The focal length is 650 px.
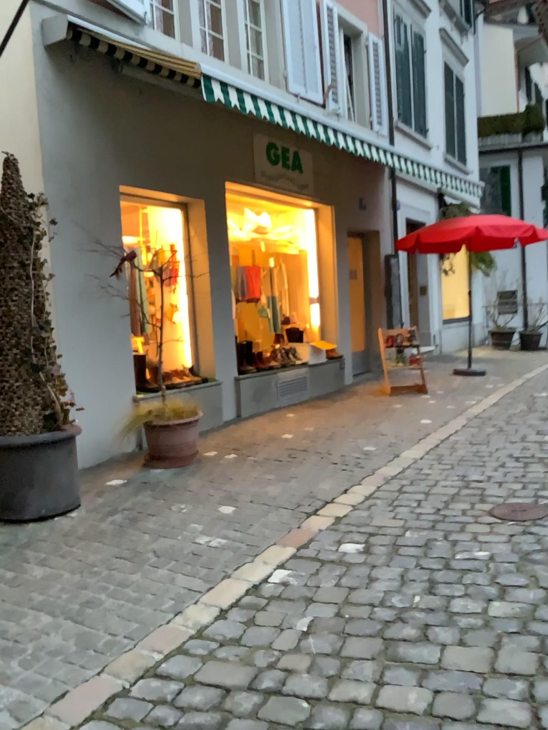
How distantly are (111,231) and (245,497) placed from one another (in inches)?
88.1

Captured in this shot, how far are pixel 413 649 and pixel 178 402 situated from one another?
9.71 feet

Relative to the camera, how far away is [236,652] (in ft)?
7.91

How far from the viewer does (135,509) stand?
396cm

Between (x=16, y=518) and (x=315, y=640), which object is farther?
(x=16, y=518)

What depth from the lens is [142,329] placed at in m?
4.78

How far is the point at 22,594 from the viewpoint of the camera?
2.94 m

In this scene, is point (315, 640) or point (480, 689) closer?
point (480, 689)

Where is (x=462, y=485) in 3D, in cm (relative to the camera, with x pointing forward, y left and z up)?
(408, -118, -75)

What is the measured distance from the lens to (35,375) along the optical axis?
12.8 feet

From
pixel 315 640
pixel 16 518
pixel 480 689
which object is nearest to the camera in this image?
pixel 480 689

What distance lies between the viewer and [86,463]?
5.00m

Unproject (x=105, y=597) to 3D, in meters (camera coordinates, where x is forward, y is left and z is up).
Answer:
(2.87, 0.74, -1.03)

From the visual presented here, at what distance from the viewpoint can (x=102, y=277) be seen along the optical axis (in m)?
4.84

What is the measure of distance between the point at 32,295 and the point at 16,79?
1.60m

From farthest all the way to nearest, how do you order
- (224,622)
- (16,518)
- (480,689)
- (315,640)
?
(16,518), (224,622), (315,640), (480,689)

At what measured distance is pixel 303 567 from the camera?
3095 mm

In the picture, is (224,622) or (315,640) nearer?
(315,640)

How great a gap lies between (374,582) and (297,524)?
0.84m

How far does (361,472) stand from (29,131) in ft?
10.8

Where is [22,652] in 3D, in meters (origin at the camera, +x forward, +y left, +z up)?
(2.48, 0.95, -1.09)

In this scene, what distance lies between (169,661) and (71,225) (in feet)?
10.8

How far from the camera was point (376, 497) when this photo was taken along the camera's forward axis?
4028 mm
